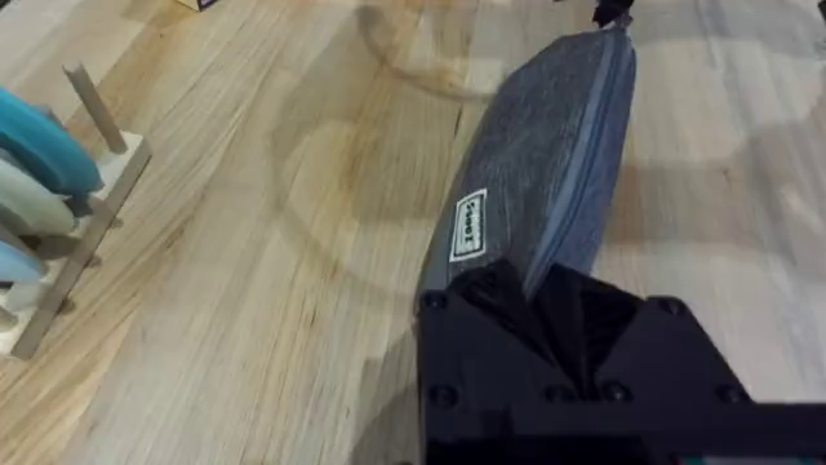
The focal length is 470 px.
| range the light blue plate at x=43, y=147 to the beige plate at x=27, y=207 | 2.4 centimetres |
